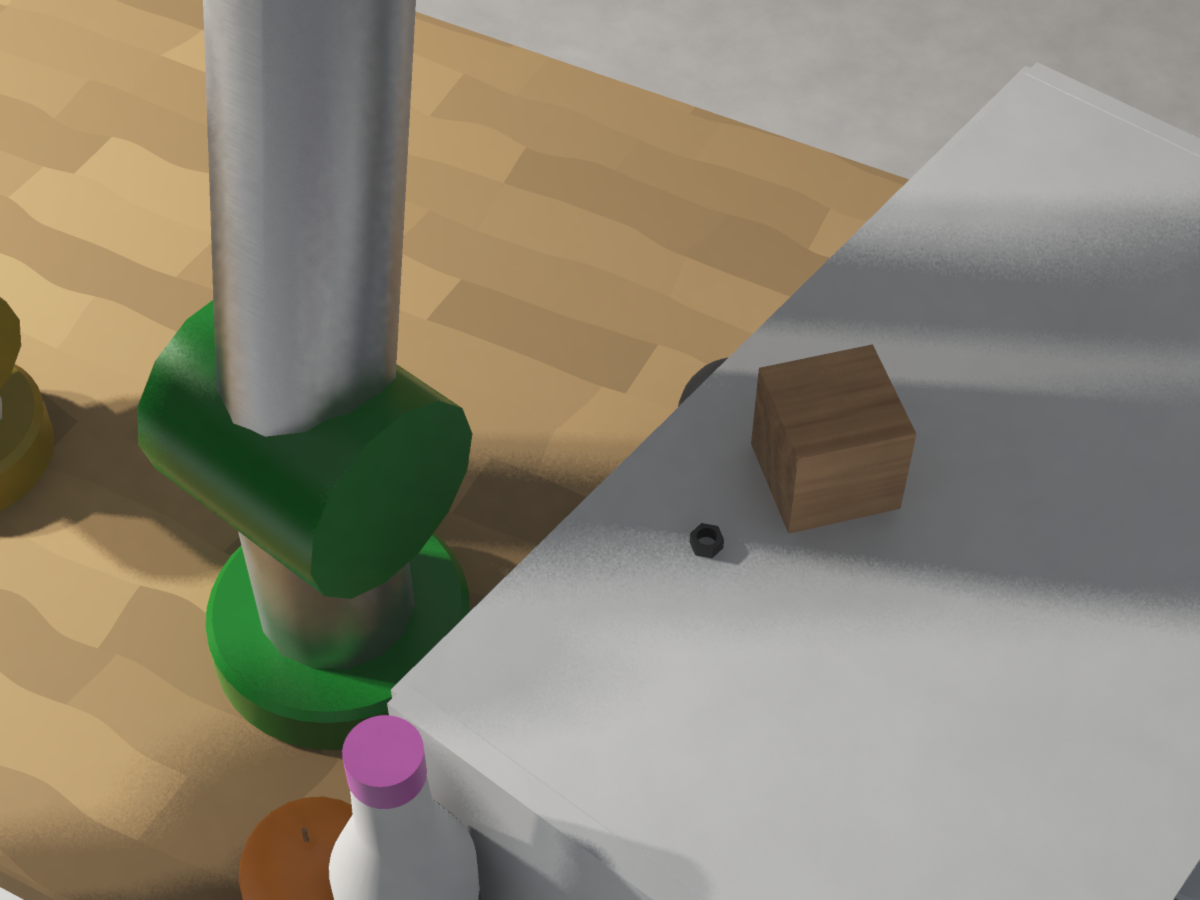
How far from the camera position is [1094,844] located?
71.8 cm

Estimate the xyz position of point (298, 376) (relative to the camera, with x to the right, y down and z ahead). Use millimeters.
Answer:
(-126, -31, 783)

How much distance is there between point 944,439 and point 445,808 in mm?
276

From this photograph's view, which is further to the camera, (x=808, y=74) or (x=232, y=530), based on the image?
(x=808, y=74)

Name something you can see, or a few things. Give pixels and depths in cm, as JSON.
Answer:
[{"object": "block", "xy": [831, 438], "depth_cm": 77.6}]

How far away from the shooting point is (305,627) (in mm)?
914

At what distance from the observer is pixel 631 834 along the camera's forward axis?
2.362ft

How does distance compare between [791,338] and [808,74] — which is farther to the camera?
[808,74]

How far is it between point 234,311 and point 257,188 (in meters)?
0.070

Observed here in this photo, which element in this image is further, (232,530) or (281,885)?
(232,530)

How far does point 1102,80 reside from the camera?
7.666 ft

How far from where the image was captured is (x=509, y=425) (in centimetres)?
108.7

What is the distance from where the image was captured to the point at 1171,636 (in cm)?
77.7

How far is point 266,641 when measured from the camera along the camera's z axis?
0.953m

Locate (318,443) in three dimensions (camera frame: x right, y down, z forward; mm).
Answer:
(-120, -3, 801)

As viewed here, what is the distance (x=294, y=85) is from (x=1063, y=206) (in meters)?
0.425

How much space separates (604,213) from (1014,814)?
1.891ft

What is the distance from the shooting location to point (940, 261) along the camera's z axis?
912mm
